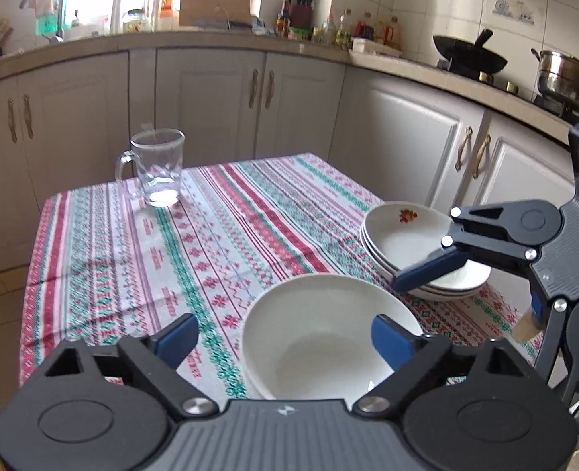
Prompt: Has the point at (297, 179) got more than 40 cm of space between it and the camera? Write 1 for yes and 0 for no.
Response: 1

